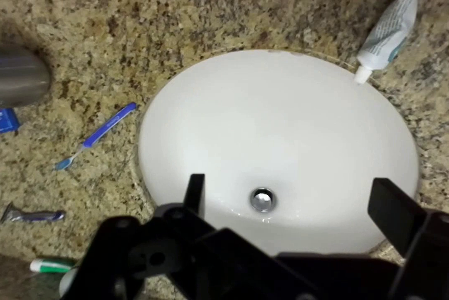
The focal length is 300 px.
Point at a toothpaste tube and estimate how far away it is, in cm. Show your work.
Pixel: (388, 37)
Edge pixels: (371, 31), (399, 49)
Size in the image = sqrt((399 - 371)^2 + (49 - 31)^2) = 33 px
Physical size: about 3.6 cm
Distance = focal length * physical size / size in the image = 300 * 3.6 / 33 = 32.7 cm
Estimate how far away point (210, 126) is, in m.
0.473
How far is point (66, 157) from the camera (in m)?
0.513
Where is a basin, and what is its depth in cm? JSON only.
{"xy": [276, 116], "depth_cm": 44.1}
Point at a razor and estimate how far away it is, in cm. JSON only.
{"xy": [33, 216], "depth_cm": 56.3}
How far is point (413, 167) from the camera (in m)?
0.396
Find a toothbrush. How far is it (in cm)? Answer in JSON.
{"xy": [107, 127], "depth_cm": 46.6}
